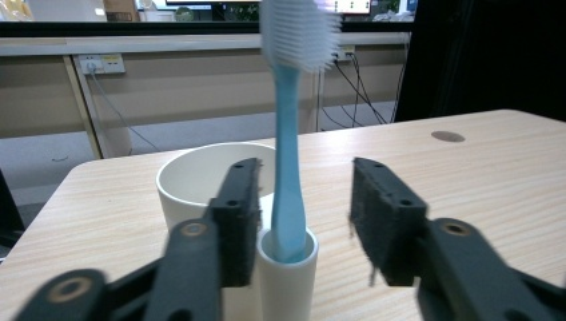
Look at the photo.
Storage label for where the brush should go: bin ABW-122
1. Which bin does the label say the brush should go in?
The label says the brush should go in bin ABW-122.
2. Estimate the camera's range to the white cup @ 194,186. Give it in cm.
I'd say 18.5 centimetres.
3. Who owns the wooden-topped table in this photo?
Can't tell from the photo
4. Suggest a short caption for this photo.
Blue brush between gripper fingers
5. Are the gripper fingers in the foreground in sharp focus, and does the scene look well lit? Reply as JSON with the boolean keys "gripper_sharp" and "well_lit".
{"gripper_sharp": false, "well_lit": true}
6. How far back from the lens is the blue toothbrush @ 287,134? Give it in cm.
Around 8.1 centimetres.
